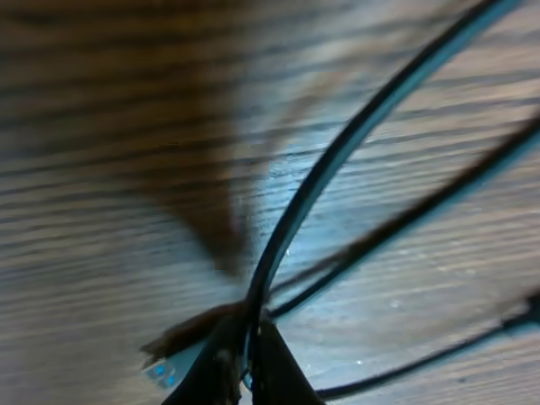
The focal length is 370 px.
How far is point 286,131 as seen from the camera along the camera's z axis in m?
0.074

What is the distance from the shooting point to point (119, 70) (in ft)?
0.204

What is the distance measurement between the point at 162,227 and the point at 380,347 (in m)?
0.102

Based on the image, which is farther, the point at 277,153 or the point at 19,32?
the point at 277,153

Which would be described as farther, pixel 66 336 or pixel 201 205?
pixel 66 336

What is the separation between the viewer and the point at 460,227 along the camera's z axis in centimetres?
10.1

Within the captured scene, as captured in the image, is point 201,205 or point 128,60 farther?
point 201,205

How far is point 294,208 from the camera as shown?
0.087m

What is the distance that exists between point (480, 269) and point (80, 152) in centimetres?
11.7

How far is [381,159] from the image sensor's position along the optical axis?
3.24 inches

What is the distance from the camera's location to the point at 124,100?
0.216 ft

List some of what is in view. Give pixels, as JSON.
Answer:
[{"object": "looped cable", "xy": [329, 158]}]

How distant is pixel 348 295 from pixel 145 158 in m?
0.076

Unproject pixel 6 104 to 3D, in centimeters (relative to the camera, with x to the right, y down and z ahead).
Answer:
(-4.8, -1.8, 6.3)

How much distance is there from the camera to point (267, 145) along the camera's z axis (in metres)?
0.076

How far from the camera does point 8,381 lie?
130 millimetres

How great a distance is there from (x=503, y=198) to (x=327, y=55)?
6.3 centimetres

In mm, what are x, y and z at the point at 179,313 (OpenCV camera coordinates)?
(-28, 35, 113)
